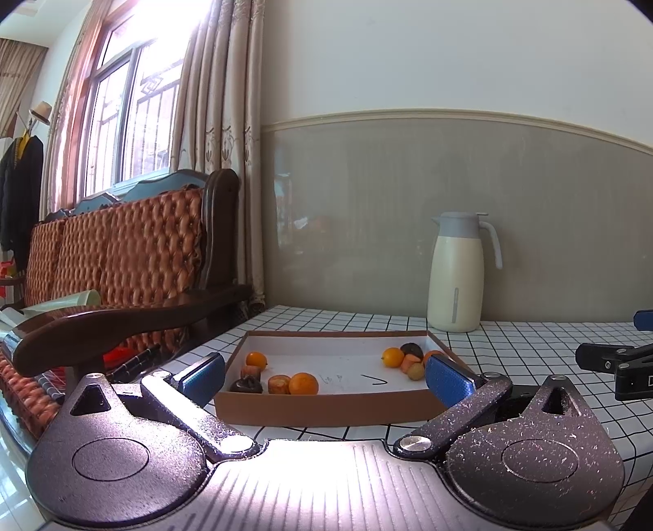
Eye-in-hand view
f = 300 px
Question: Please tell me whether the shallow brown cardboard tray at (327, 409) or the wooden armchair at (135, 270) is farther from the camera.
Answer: the wooden armchair

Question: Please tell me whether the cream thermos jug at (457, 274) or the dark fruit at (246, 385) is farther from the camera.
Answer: the cream thermos jug

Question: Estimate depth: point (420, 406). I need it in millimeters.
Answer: 333 mm

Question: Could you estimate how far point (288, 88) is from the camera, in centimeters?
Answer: 83.9 cm

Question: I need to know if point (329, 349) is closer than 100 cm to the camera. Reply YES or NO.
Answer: YES

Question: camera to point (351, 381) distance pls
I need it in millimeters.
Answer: 447 mm

